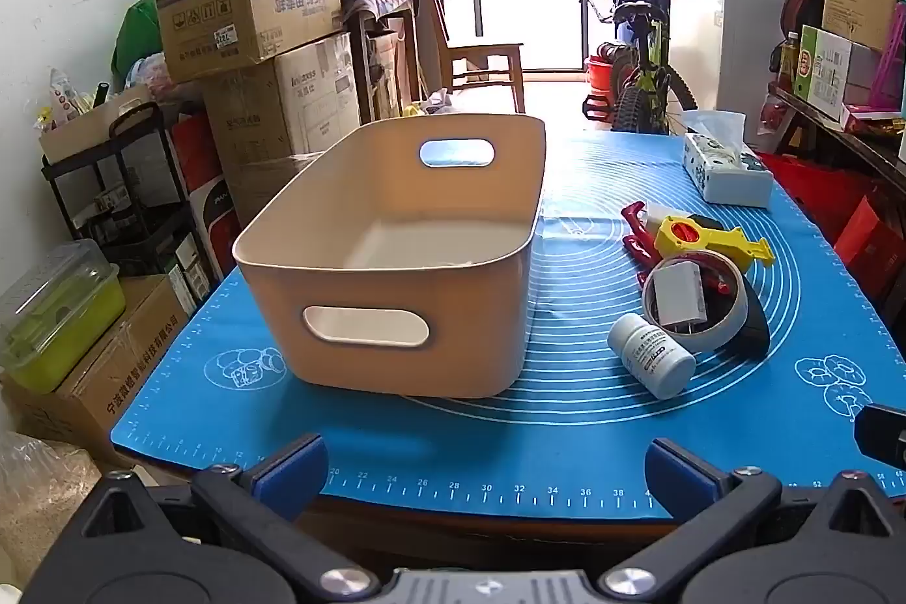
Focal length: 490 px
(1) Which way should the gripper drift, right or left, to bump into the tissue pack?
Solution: right
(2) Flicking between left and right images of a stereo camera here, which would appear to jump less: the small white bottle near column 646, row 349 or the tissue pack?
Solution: the tissue pack
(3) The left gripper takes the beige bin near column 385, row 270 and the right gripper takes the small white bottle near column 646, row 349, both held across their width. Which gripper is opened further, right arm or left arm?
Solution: left arm
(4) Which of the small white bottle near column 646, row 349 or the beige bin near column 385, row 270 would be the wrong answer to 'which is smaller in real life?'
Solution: the beige bin
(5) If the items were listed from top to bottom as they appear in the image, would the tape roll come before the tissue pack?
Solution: no
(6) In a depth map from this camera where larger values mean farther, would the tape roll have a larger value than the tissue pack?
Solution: no
